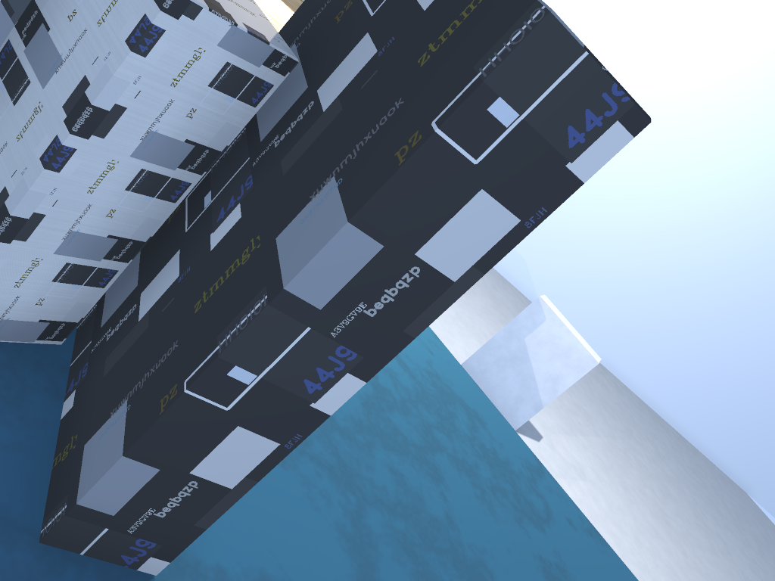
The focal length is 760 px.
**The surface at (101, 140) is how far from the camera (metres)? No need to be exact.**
0.3 m, roughly.

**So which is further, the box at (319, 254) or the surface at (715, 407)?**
I think the surface at (715, 407).

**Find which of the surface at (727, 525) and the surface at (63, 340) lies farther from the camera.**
the surface at (727, 525)

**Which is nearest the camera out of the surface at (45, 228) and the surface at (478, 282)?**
Should be the surface at (45, 228).

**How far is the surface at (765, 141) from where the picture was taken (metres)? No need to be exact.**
Somewhere near 3.5 m.

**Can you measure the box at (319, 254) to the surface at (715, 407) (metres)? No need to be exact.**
Around 4.4 m, point to point.

